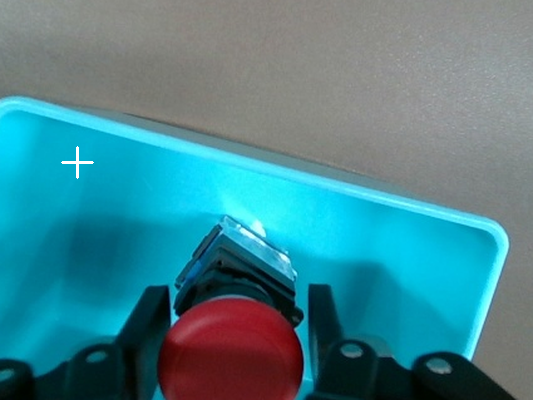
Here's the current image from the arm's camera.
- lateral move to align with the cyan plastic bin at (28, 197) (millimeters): 64 left
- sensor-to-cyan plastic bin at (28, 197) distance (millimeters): 148
